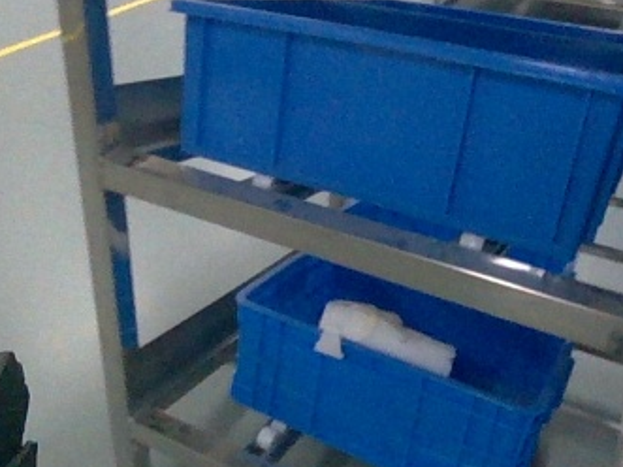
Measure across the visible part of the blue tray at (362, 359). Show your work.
Actual size ~ 41.1 cm
Edge pixels: (239, 308), (539, 434)
Size in pixels = sqrt((539 - 239)**2 + (434 - 308)**2) = 325 px
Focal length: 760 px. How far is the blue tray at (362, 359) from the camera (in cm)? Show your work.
Distance = focal length * actual size / size in pixels = 760 * 41.1 / 325 = 96.1 cm
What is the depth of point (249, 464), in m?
0.999
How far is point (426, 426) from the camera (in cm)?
94.5
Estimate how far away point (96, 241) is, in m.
0.921
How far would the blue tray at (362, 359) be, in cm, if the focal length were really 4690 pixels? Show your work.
Distance = focal length * actual size / size in pixels = 4690 * 41.1 / 325 = 593.1 cm
